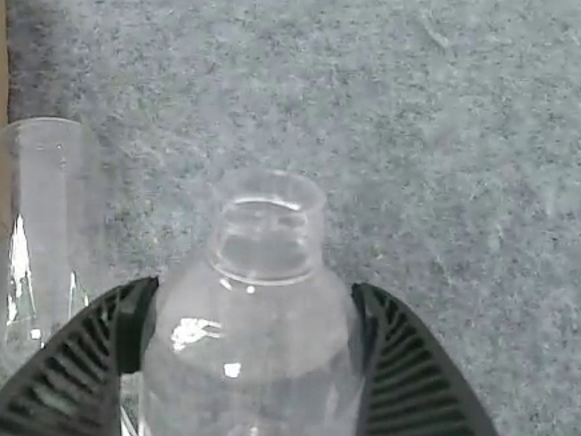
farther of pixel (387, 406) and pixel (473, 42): Pixel (473, 42).
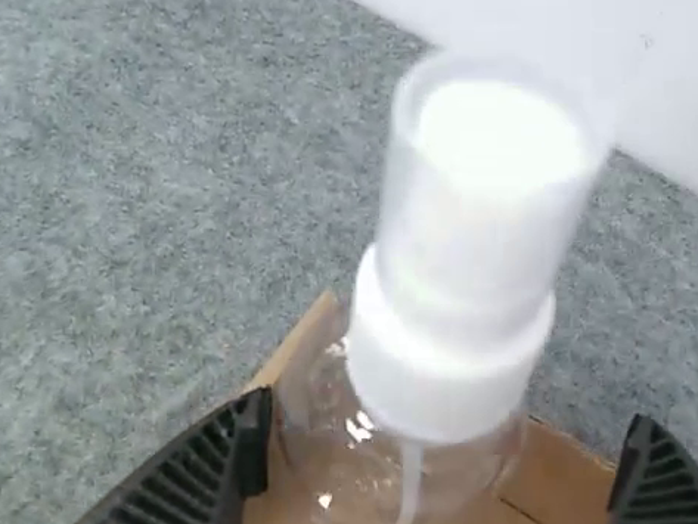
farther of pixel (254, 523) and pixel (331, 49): Pixel (331, 49).
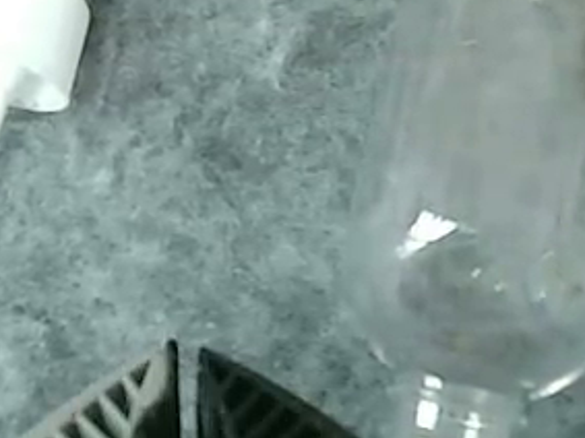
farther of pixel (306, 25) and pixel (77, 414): Pixel (306, 25).
